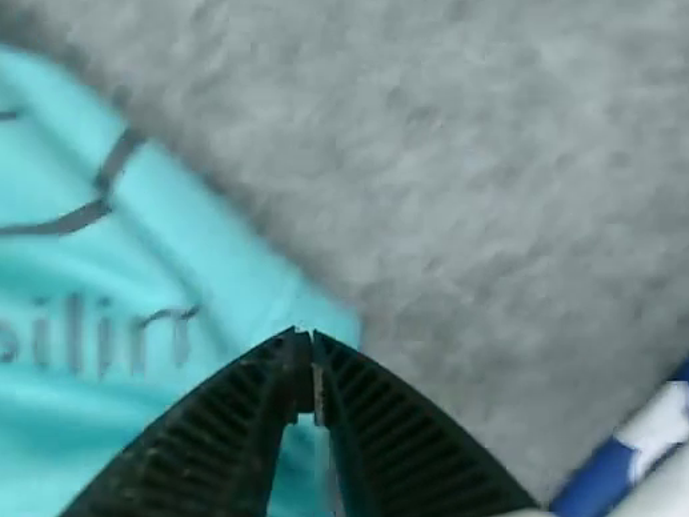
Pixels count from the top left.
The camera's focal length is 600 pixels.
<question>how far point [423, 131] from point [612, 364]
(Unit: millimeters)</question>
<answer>Best guess: 83 mm.</answer>
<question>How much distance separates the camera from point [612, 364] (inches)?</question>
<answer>About 6.5 in from the camera.</answer>
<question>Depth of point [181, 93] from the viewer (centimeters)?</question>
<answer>Approximately 13.8 cm.</answer>
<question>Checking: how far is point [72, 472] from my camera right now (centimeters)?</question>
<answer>14.1 cm or so.</answer>
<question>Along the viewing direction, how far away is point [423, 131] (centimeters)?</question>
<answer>14.3 cm.</answer>
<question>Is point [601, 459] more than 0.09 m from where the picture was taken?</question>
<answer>yes</answer>
